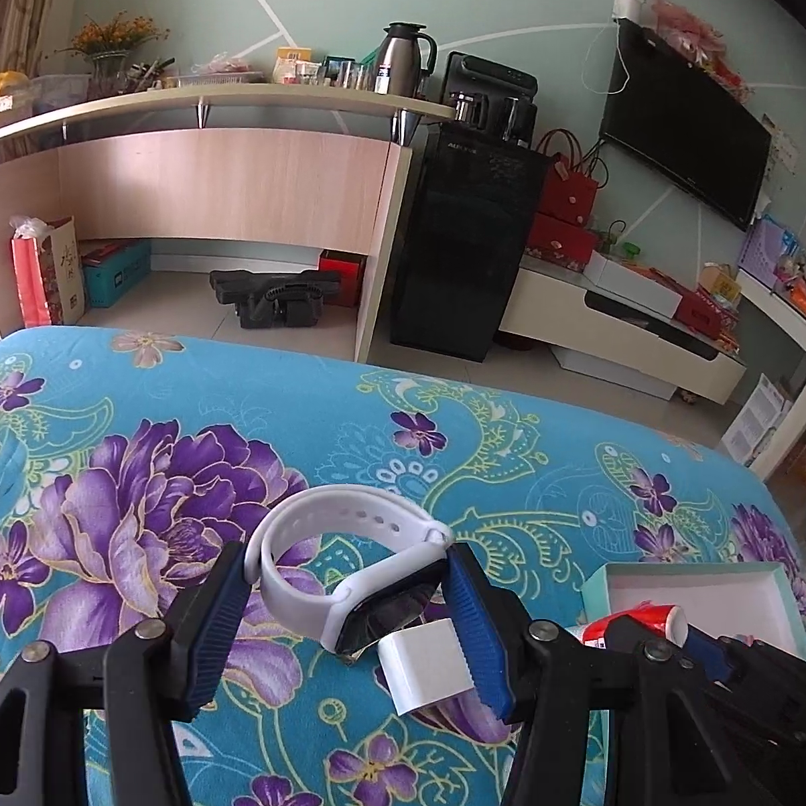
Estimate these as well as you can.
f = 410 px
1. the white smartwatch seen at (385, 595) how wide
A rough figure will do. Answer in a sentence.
The white smartwatch seen at (385, 595) is roughly 0.05 m across.
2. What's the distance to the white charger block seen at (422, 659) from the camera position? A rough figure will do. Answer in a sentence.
The white charger block seen at (422, 659) lies at roughly 0.18 m from the camera.
